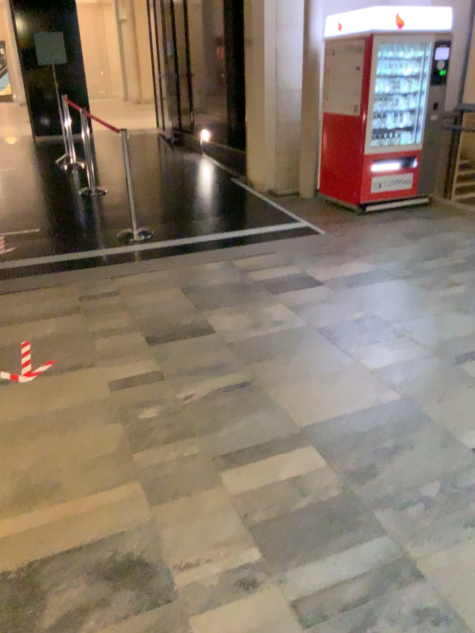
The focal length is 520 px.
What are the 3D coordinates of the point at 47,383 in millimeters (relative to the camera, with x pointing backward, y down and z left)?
(-2863, 404, 1038)

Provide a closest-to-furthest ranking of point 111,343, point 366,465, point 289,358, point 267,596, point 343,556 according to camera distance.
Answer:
point 267,596 < point 343,556 < point 366,465 < point 289,358 < point 111,343

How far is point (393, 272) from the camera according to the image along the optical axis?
14.2 ft

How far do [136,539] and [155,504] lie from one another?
17cm

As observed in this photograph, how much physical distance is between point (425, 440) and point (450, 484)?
11.5 inches

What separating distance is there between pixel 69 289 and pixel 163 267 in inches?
32.9

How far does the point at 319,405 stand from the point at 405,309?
135 centimetres

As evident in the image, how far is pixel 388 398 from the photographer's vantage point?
266cm

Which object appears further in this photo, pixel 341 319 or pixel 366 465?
pixel 341 319

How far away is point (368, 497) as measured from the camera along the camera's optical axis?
204 cm

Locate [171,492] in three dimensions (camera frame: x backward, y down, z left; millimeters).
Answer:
(-2092, 731, 263)

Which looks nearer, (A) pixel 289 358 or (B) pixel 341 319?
(A) pixel 289 358

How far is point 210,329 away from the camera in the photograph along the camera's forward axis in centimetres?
342

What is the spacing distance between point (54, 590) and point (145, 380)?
1.29m

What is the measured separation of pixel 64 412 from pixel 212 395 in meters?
0.75

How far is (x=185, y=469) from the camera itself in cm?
221

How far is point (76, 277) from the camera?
439cm

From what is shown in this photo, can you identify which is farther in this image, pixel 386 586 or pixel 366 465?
pixel 366 465

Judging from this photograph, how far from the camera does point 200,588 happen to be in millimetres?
1687

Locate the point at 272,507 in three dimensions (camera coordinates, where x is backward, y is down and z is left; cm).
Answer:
(-200, 76, -14)

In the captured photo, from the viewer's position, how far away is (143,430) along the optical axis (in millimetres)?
2465

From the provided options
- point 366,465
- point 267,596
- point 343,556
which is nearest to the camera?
point 267,596

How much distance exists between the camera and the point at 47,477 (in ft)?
7.18
